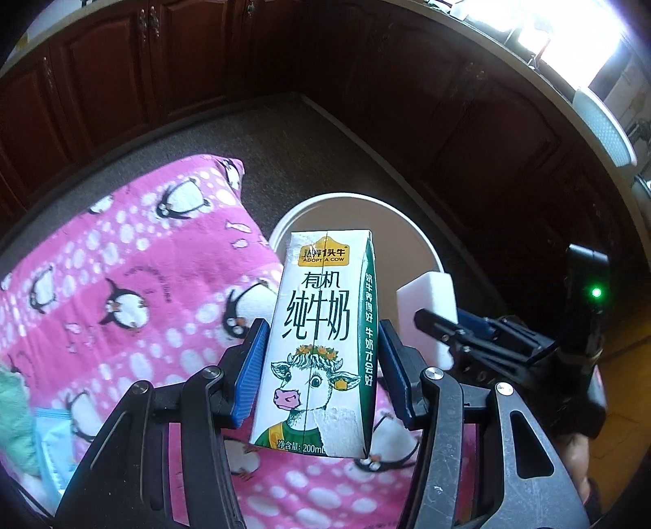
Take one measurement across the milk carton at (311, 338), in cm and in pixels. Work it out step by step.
Physical size ≈ 4.5 cm
Opposite edges: (270, 333), (376, 347)
Apparent size = √((376 − 270)² + (347 − 333)²) = 107 px
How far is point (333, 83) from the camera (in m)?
1.003
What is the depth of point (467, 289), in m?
0.931
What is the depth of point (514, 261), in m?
0.775
